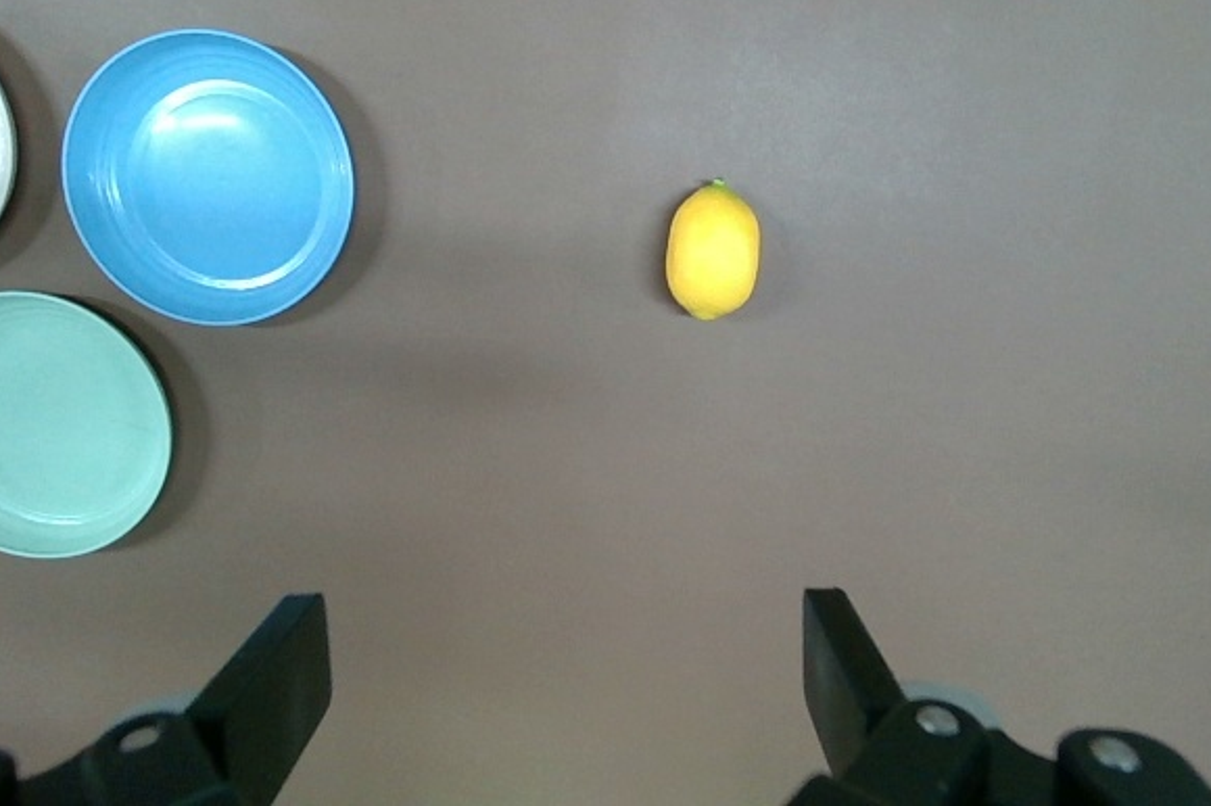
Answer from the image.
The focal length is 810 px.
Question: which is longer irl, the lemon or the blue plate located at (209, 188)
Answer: the blue plate

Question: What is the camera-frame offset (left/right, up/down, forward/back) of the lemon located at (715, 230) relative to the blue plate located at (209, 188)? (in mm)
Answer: right: 344 mm; down: 35 mm; back: 55 mm

